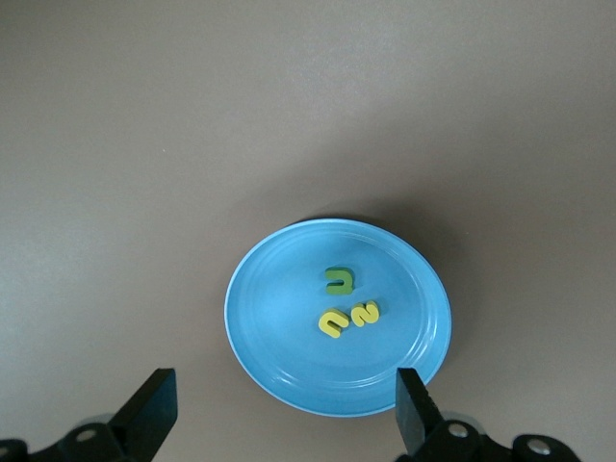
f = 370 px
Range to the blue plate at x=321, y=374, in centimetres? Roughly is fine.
around 36 centimetres
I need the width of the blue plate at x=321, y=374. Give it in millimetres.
around 194 millimetres
